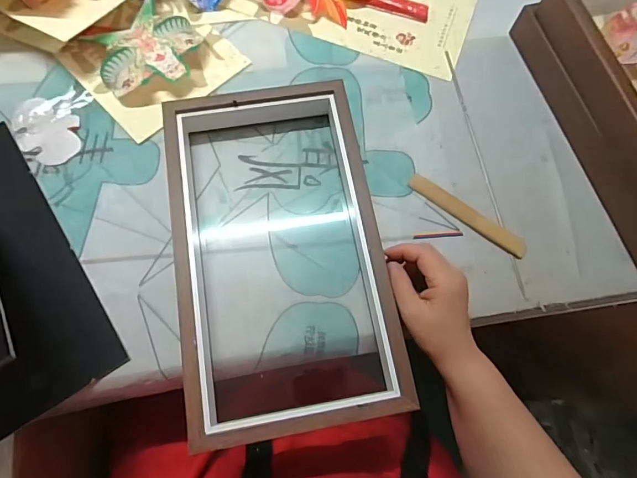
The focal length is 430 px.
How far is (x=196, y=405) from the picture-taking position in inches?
14.57

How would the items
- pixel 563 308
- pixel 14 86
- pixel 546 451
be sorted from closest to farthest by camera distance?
1. pixel 546 451
2. pixel 563 308
3. pixel 14 86

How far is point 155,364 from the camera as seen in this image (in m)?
0.42

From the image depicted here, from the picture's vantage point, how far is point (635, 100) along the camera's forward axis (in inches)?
16.87

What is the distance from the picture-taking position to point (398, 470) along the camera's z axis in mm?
486

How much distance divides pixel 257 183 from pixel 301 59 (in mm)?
184

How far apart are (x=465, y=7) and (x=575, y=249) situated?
0.36 m

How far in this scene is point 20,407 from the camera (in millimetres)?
395

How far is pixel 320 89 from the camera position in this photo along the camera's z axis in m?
0.48

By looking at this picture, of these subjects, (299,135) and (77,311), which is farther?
(299,135)

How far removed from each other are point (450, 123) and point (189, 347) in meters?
0.39

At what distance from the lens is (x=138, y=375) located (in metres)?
0.42

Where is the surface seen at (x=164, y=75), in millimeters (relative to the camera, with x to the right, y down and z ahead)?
(-182, -193, 506)

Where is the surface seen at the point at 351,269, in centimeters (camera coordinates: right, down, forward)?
(3.6, 3.3, 45.8)

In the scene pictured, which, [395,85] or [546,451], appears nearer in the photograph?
[546,451]

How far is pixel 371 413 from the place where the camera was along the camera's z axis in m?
0.37

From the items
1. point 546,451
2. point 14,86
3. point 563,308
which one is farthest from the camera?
point 14,86

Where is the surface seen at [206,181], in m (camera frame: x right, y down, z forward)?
(-0.126, -0.064, 0.482)

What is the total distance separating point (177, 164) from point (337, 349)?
0.827ft

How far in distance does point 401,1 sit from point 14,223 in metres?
0.54

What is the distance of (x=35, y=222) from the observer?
18.02 inches

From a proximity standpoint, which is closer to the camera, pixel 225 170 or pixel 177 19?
pixel 225 170

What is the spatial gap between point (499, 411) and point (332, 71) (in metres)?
0.43
